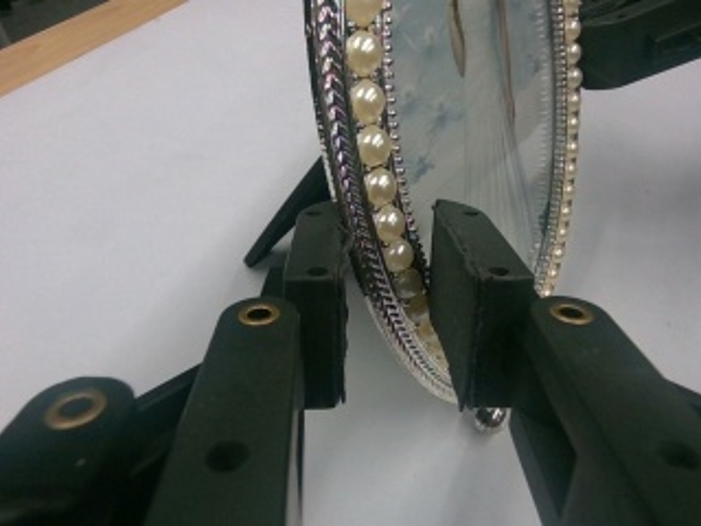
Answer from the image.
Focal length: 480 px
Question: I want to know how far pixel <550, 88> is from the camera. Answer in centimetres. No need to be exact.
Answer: 16 cm

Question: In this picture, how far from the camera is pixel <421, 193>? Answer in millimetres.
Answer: 116 mm

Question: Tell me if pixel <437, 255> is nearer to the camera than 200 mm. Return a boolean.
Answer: true

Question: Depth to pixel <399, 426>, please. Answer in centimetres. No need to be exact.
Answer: 16 cm

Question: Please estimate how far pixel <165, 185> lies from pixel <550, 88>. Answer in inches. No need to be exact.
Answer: 7 in

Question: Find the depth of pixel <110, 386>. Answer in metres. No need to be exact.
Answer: 0.07 m

